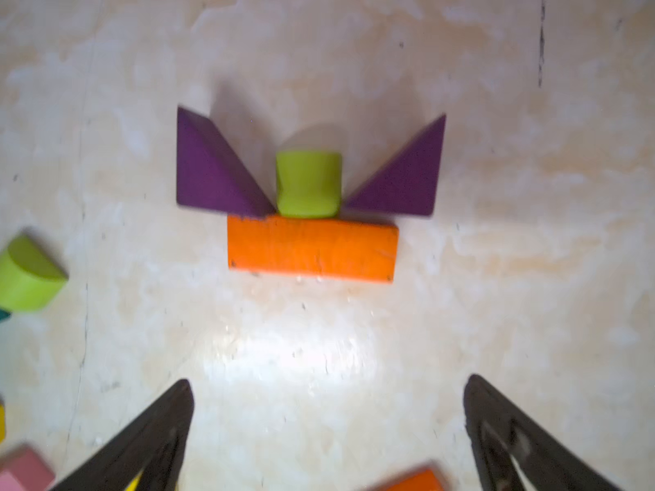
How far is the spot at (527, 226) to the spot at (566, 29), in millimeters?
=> Estimated: 89 millimeters.
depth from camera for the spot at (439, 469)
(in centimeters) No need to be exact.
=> Roughly 19 centimeters.
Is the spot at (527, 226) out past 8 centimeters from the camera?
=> Yes.
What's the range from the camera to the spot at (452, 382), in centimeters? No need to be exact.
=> The camera is 17 centimeters from the spot at (452, 382).
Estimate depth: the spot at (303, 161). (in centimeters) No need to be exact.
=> It's about 14 centimeters away.
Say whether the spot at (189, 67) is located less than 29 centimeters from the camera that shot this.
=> Yes.
